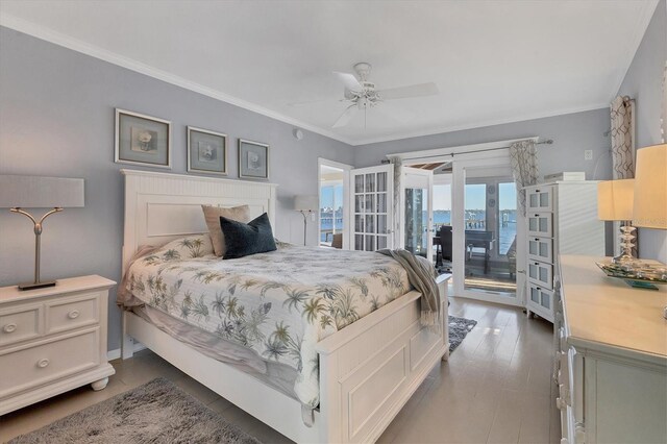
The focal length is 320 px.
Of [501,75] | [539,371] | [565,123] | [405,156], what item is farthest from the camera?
[405,156]

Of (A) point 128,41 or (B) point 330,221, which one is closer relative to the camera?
(A) point 128,41

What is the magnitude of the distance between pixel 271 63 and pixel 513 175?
3407 millimetres

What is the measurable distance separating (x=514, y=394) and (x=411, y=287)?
1.00 meters

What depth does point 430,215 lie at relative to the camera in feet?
18.7

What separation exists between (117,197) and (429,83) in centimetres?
274

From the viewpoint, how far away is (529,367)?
2.57 meters

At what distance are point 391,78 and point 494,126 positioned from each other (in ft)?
7.30

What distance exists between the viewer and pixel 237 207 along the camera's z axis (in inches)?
129

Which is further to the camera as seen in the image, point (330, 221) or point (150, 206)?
point (330, 221)

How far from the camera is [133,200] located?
2750 millimetres

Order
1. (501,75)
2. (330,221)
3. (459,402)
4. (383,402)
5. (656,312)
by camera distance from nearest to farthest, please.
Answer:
(656,312)
(383,402)
(459,402)
(501,75)
(330,221)

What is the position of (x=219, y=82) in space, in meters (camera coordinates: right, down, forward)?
(-1.16, -1.42, 3.21)

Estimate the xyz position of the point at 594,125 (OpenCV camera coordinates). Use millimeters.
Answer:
(3107, -1147, 3754)

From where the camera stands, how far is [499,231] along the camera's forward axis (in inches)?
182

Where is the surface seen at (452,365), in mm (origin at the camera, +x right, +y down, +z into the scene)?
(995, 1195, 2631)

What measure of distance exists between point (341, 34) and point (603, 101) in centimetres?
330

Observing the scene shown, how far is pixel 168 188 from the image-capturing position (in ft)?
9.82

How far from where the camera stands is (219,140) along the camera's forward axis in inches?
139

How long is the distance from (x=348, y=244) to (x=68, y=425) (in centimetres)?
436

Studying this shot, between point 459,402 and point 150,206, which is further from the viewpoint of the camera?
point 150,206

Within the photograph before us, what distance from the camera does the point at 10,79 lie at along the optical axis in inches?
87.4

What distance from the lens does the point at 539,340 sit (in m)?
3.12
